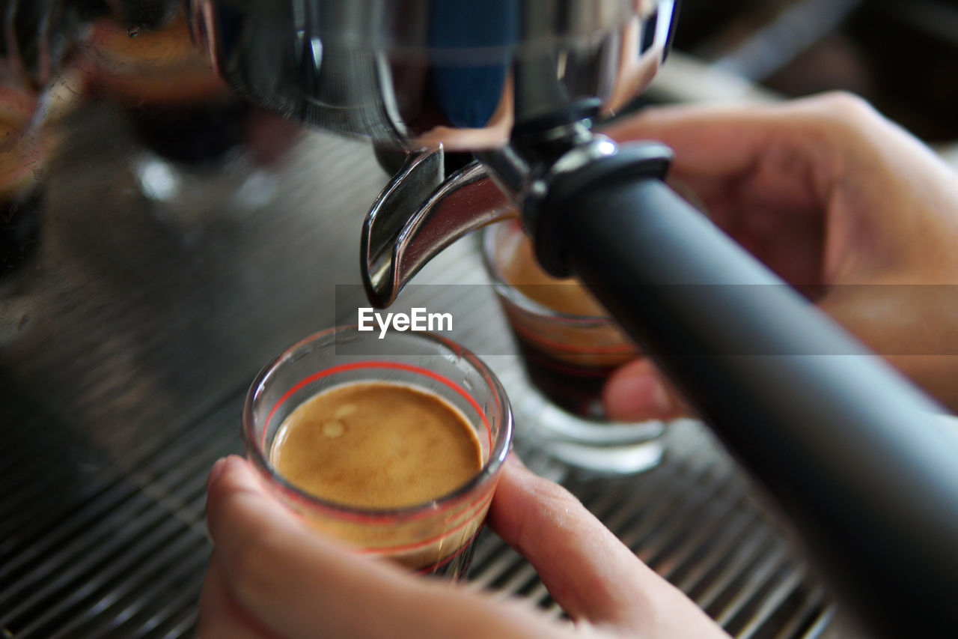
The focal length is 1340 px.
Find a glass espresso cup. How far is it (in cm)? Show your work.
Position in the image: (388, 365)
Opposite edges: (287, 349), (482, 524)
Apparent span = sqrt((482 - 287)^2 + (524 - 349)^2) = 262 px
Real span ≈ 5.0 cm
Depth = focal length * real span / apparent span = 1340 * 5.0 / 262 = 25.6 cm
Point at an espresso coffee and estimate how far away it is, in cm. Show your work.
Position in the image: (376, 445)
Opposite edges: (273, 443), (480, 449)
Apparent span = sqrt((480 - 273)^2 + (449 - 443)^2) = 207 px
Real span ≈ 4.1 cm
Depth = focal length * real span / apparent span = 1340 * 4.1 / 207 = 26.5 cm
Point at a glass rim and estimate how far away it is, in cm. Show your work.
Position in the image: (391, 512)
Opposite edges: (242, 430), (512, 437)
Apparent span = sqrt((512 - 242)^2 + (437 - 430)^2) = 270 px
Real span ≈ 4.8 cm
Depth = focal length * real span / apparent span = 1340 * 4.8 / 270 = 23.8 cm
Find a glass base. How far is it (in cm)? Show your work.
Position in the image: (588, 437)
Opposite edges: (516, 420), (661, 457)
Apparent span = sqrt((661 - 516)^2 + (457 - 420)^2) = 150 px
Real span ≈ 3.6 cm
Depth = focal length * real span / apparent span = 1340 * 3.6 / 150 = 32.2 cm
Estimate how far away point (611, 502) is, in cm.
29.0
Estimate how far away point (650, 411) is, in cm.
30.5
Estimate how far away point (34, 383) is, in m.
0.260
